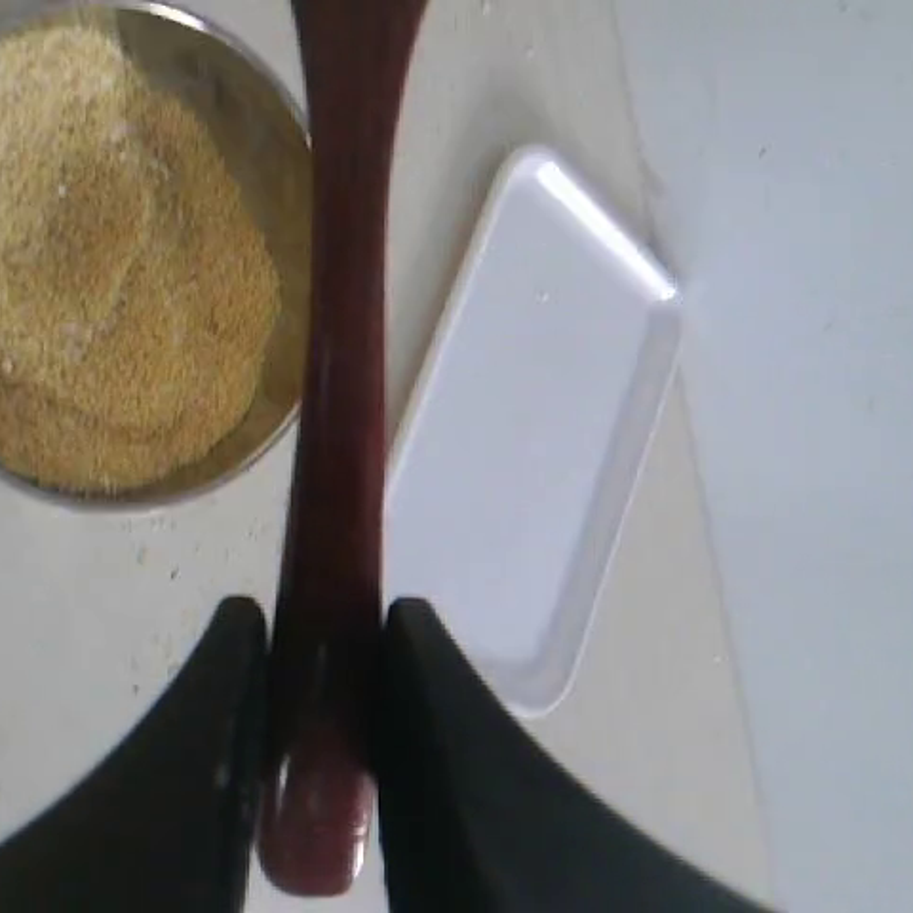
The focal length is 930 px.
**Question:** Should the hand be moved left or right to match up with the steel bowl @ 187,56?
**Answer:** Left.

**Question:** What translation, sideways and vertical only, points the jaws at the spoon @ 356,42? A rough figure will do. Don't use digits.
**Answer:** Four millimetres right / seventy-four millimetres up.

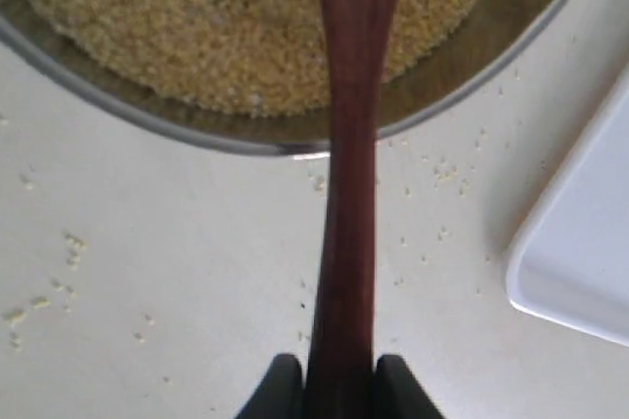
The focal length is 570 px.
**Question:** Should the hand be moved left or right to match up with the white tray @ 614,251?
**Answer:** Right.

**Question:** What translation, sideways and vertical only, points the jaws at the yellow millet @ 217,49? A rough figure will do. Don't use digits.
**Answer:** Twenty-two millimetres left / sixty-eight millimetres up.

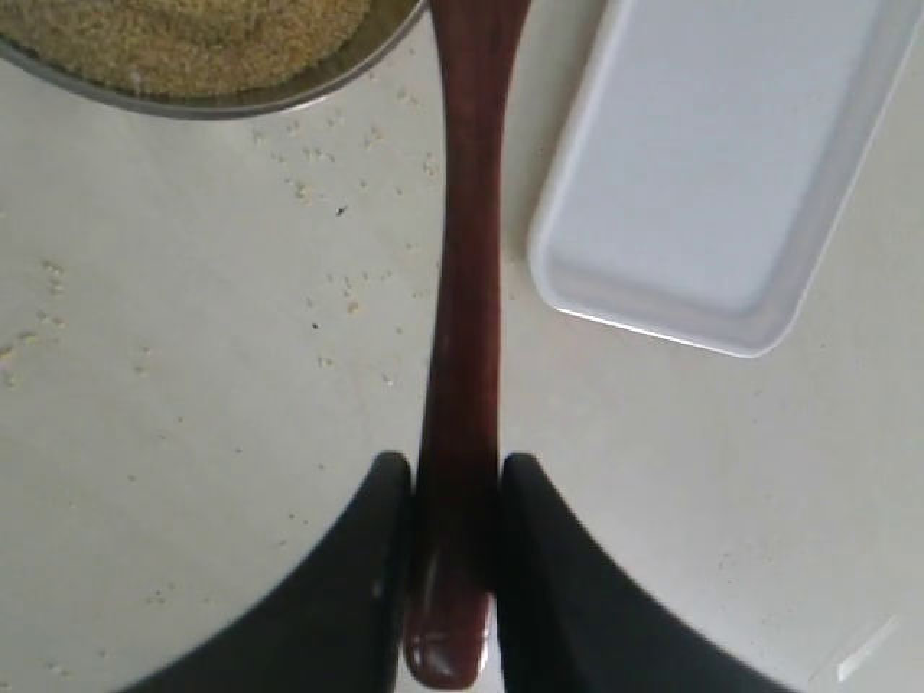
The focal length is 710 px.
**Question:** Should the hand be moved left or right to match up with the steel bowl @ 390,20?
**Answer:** Left.

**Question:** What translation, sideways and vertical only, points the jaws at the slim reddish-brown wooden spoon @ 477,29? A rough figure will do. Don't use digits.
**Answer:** Three millimetres right / seventy-five millimetres up.

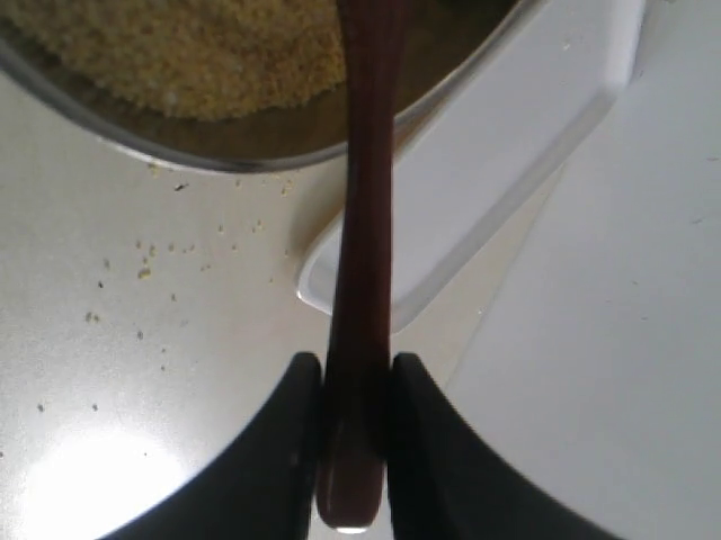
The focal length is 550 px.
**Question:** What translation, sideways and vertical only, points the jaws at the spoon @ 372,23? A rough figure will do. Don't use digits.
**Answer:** Three millimetres right / seventy-four millimetres up.

